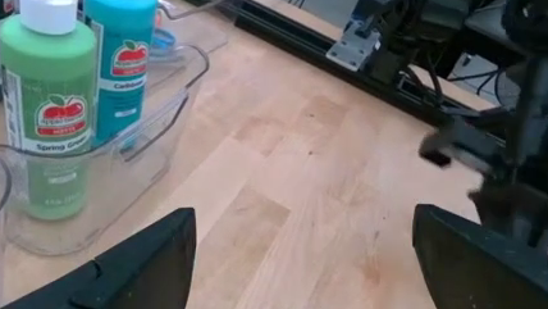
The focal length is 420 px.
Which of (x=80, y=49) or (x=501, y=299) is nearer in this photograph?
(x=501, y=299)

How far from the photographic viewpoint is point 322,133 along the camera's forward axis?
0.489 meters

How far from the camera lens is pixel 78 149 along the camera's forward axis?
26.3 centimetres

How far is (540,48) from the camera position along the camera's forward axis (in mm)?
335

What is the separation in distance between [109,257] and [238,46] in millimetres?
534

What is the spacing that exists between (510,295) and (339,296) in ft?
0.897

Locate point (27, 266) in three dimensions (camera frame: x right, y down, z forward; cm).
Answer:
(-16.4, 7.4, 27.0)

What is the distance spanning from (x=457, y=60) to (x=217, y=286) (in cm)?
76.6

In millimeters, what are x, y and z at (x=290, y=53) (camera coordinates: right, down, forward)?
(23, -151, 615)

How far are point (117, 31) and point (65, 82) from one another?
7.4 cm

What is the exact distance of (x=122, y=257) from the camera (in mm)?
75

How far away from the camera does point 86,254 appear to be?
11.41 inches

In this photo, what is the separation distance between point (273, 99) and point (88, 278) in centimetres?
45.2

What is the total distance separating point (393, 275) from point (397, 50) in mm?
328

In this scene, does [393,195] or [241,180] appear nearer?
[241,180]

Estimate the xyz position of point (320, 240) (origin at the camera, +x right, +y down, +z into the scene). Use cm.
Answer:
(4.1, 7.5, 36.8)

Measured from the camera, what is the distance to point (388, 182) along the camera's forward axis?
18.09 inches

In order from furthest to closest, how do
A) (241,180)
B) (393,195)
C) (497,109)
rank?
(497,109)
(393,195)
(241,180)

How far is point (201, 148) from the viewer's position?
405 mm

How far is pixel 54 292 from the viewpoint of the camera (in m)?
0.062

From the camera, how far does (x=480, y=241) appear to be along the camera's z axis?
0.082m

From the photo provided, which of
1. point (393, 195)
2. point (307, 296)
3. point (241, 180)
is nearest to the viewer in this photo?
point (307, 296)

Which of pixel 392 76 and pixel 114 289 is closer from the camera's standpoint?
pixel 114 289
